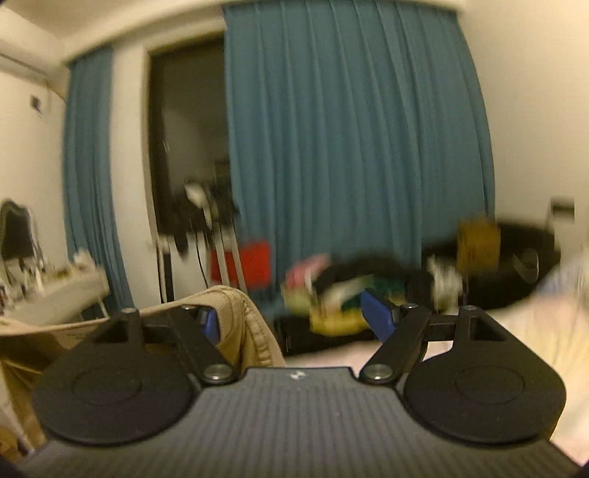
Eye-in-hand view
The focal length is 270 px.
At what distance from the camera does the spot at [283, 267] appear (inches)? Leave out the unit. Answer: 62.4
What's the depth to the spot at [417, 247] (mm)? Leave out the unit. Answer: 1551
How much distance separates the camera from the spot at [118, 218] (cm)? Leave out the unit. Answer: 159.8
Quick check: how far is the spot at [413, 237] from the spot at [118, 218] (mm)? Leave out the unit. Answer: 1948
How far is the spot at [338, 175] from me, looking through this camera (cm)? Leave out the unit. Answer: 154.3
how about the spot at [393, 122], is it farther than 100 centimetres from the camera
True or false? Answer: True.
